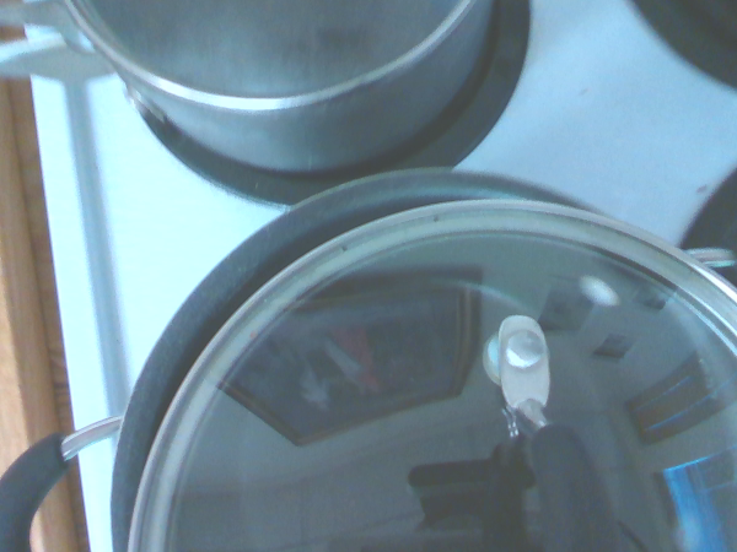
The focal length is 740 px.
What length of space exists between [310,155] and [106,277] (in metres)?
0.108

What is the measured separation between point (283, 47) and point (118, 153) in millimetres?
119

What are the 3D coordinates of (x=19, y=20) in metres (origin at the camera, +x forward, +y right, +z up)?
(0.267, -0.124, 0.091)

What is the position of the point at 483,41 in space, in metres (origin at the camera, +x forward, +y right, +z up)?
(0.292, 0.045, 0.093)

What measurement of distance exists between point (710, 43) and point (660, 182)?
6.2 cm

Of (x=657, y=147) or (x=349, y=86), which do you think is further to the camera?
(x=657, y=147)

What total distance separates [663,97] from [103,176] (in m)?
0.239

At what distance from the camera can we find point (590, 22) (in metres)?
0.317

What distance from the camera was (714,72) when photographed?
31.1 centimetres

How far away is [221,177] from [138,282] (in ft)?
0.186

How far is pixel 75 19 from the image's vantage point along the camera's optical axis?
0.232m

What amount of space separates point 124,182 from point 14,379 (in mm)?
92

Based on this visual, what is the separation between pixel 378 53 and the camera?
23.2cm

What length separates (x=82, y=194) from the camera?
0.319 metres

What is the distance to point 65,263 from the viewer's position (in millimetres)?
315

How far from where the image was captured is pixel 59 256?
31.6cm

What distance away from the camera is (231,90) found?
0.750 ft

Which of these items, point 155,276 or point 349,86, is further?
point 155,276

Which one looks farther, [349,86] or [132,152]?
[132,152]

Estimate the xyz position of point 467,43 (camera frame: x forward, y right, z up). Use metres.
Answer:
(0.255, 0.034, 0.080)

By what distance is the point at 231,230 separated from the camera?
12.41 inches
